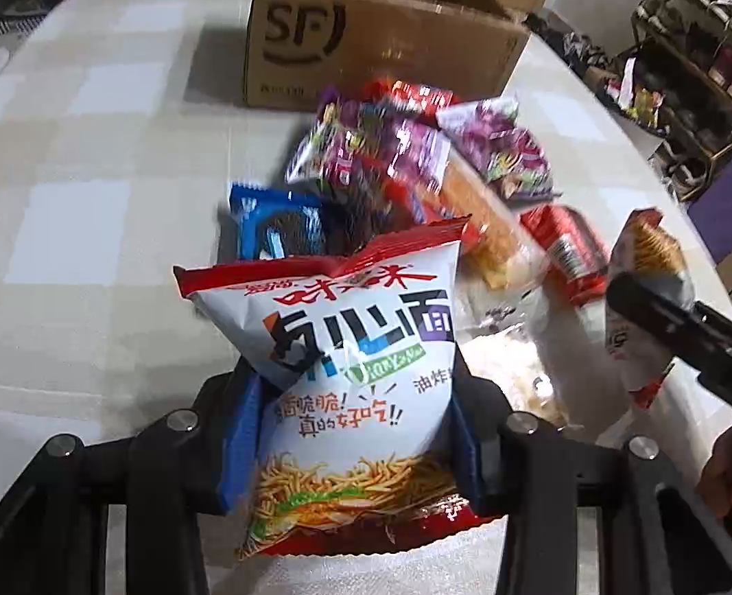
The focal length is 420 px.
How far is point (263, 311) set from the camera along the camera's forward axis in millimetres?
98

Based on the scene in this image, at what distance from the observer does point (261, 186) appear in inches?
9.08

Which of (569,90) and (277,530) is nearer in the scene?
(277,530)

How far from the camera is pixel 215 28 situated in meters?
0.327

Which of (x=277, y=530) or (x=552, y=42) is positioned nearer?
(x=277, y=530)

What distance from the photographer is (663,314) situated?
149 millimetres

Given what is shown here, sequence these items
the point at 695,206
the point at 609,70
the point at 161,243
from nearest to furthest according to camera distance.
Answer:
the point at 161,243
the point at 695,206
the point at 609,70

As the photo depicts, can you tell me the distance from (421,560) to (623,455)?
0.418ft

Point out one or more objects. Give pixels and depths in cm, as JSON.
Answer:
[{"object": "table", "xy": [57, 214], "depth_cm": 18.5}]

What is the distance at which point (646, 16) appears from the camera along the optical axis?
1.230 metres

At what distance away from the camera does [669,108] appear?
1293 millimetres

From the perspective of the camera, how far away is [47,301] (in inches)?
6.29

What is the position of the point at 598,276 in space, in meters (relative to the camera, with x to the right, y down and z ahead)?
(0.140, -0.009, 0.228)

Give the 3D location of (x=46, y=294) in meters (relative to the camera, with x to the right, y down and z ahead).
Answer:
(-0.153, 0.005, 0.161)

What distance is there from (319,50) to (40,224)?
0.218 meters

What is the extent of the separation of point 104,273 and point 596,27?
2.758 meters

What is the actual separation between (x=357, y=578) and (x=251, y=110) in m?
0.285

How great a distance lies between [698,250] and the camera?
0.315 meters
